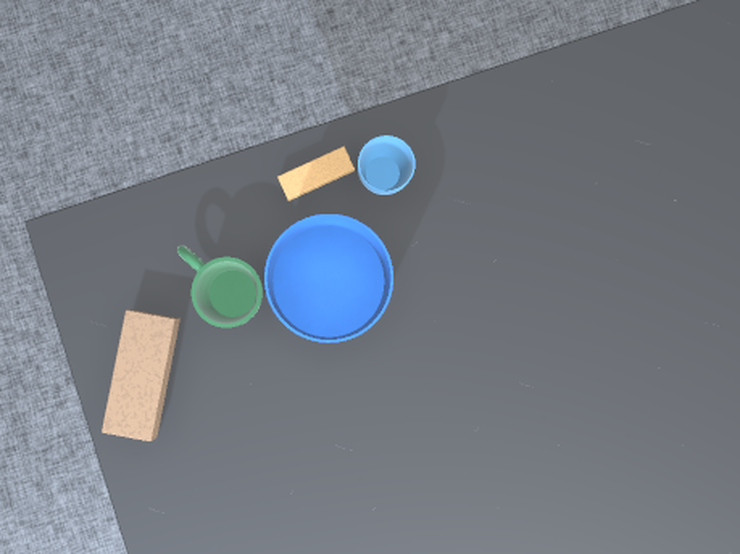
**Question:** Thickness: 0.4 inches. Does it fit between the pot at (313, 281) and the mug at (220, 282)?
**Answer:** no

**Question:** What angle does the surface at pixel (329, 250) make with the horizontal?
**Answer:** about 0°

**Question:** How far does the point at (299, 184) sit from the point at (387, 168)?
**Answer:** about 3.8 inches

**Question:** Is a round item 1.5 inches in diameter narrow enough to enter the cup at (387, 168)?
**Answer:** yes

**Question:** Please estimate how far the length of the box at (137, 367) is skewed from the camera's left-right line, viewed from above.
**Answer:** about 80°

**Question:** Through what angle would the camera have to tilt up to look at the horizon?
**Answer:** about 86°

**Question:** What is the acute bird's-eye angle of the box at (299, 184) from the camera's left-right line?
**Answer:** about 25°

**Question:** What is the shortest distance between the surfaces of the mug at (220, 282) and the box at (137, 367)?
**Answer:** about 1.1 inches

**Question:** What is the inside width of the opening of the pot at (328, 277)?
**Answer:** about 4.6 inches

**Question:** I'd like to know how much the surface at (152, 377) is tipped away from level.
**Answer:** about 1°

